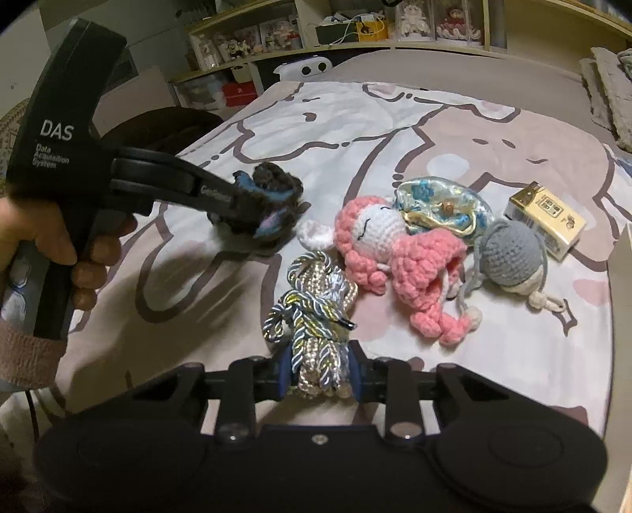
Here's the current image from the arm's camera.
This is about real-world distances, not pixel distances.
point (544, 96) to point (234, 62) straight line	1330 millimeters
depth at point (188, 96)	1429 millimeters
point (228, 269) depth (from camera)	247 millimeters
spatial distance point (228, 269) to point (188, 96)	1772 millimeters
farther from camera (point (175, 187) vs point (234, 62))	Point (234, 62)
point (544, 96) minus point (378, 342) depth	271 millimeters
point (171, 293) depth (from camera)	238 millimeters
